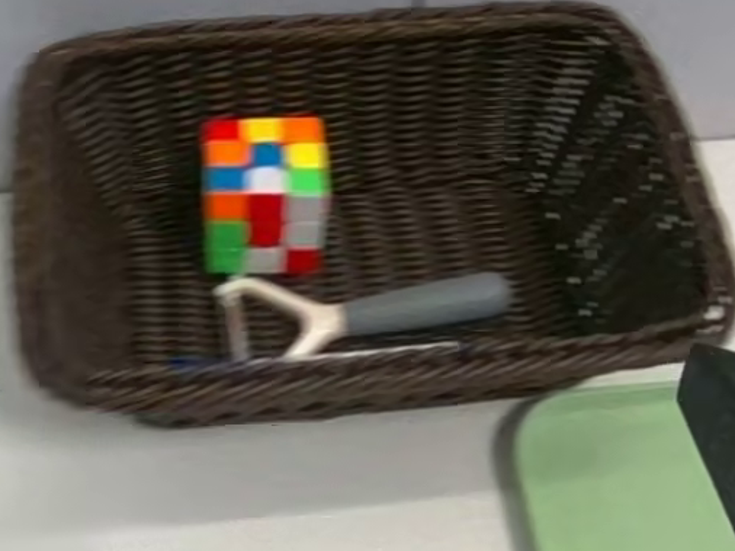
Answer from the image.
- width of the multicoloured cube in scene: 5.8 cm
